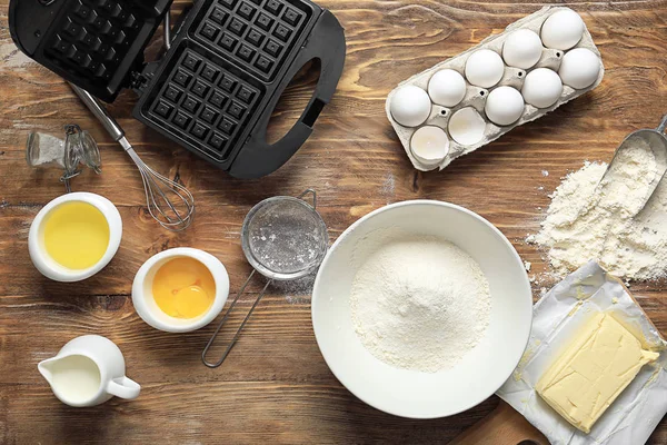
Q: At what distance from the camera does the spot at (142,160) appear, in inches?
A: Roughly 43.8 inches from the viewpoint.
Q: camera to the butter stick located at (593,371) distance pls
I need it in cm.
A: Looks like 107.3 centimetres.
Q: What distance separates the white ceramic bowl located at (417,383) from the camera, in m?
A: Roughly 1.057 metres from the viewpoint.
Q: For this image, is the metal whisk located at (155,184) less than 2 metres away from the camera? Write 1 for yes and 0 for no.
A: 1
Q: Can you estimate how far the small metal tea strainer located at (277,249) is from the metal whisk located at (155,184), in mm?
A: 163 millimetres or so.
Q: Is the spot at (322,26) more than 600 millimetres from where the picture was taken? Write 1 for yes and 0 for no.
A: 1
